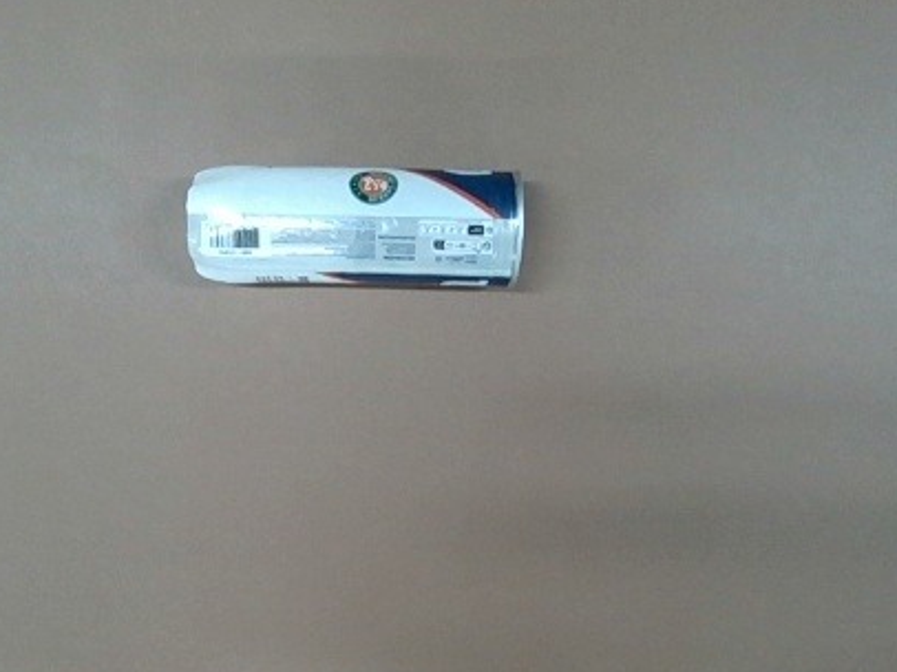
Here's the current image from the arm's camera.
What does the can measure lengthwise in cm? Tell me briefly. End to end, the can spans about 20.7 cm.
